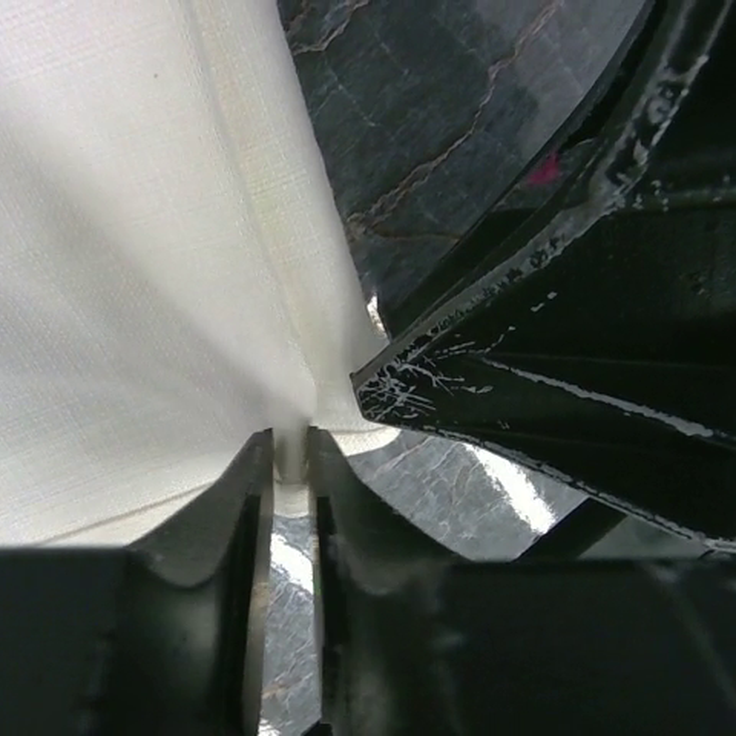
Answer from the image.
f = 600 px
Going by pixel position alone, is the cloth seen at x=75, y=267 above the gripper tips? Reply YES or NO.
YES

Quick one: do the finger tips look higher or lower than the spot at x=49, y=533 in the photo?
higher

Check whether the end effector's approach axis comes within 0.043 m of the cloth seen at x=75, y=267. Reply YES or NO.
NO

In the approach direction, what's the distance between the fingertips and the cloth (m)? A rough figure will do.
0.02 m

